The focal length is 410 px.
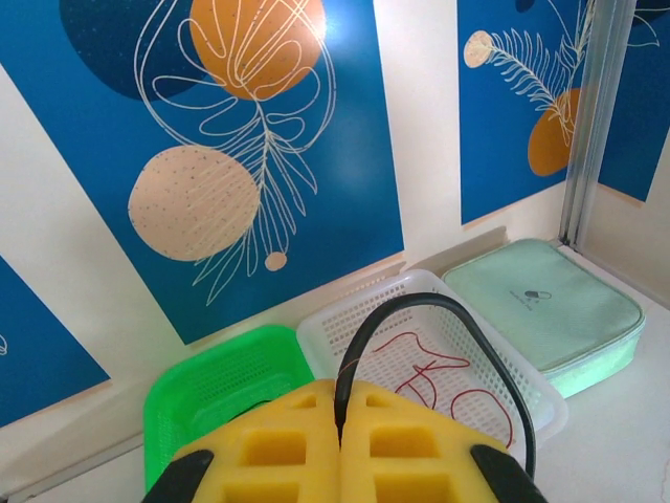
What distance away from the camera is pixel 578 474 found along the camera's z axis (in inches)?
20.99

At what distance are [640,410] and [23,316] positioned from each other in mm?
866

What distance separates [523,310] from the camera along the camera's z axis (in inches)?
25.36

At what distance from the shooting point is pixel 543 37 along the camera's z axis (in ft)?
2.083

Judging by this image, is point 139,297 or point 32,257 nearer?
point 32,257

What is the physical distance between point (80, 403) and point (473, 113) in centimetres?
78.7

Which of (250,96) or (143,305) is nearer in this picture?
(250,96)

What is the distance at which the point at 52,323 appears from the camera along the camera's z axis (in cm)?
57.0

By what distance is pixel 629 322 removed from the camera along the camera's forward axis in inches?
23.20

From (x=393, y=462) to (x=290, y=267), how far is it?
62.6 centimetres

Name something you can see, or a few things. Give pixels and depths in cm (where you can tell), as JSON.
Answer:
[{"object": "green basket", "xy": [209, 383], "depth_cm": 70.9}, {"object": "black cable", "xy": [445, 306]}, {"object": "mint zip case", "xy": [544, 304], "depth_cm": 64.7}]

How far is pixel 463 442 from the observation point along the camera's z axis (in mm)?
65

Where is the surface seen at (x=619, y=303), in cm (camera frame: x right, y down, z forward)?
(43.0, 7.9, 61.8)

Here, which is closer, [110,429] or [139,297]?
[139,297]

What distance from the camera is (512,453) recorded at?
0.550m

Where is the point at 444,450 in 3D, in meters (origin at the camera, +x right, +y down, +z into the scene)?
(0.017, 0.031, 0.063)

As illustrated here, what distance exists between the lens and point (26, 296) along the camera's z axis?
53.6cm

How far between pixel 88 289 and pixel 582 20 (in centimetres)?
84.8
